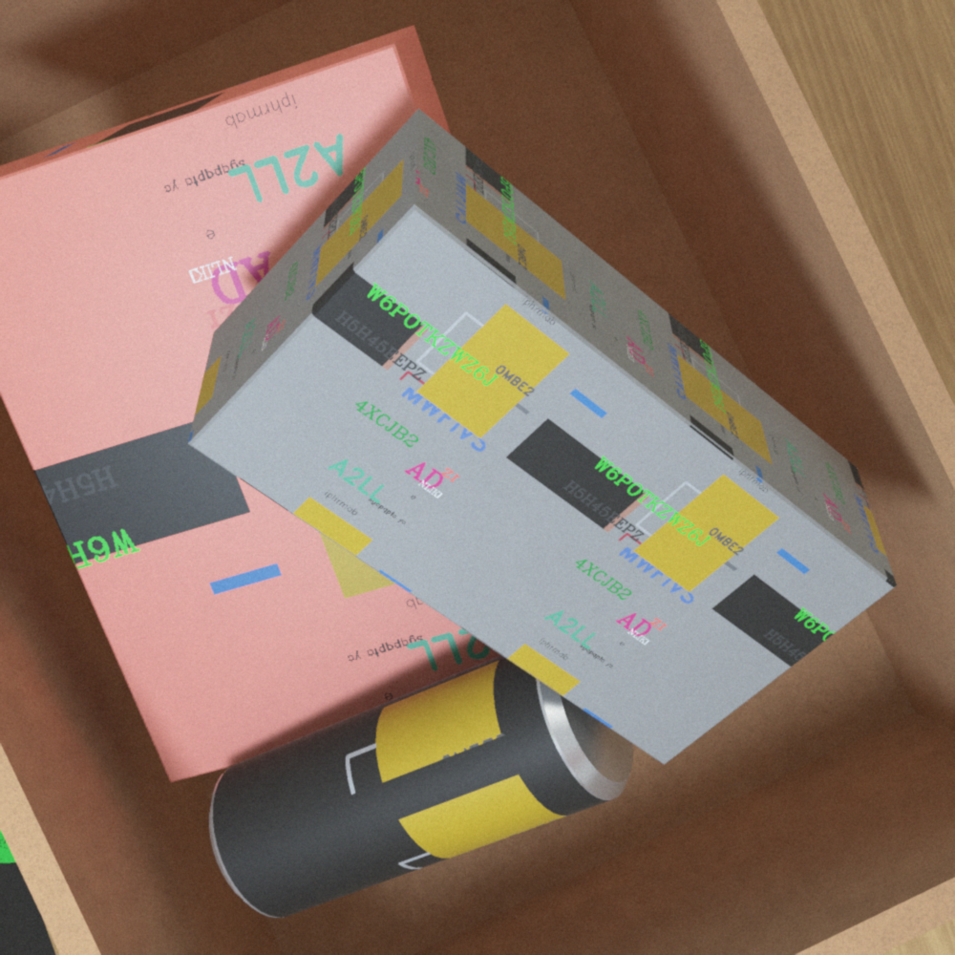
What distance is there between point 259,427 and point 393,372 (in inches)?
1.53

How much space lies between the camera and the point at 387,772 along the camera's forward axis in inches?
20.52

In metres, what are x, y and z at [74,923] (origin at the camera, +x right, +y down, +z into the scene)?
(-0.116, 0.128, 0.490)

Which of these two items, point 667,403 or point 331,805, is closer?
point 667,403

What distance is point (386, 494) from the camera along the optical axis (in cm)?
45.4

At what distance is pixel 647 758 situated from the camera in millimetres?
706

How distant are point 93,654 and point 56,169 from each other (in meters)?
0.201

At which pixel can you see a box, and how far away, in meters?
[537,449], 0.447 meters

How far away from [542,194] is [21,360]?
0.848 ft

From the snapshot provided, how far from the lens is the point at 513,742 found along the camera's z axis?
502 millimetres

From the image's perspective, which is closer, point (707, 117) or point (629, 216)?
point (707, 117)

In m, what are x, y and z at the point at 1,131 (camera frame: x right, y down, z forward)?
(-0.195, -0.142, 0.700)

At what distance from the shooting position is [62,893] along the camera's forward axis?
1.607 ft

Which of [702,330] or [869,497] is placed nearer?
[869,497]

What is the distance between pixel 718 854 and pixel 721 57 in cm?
29.2

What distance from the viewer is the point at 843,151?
2.343ft

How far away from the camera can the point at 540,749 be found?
49.9cm

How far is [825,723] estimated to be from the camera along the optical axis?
707 millimetres
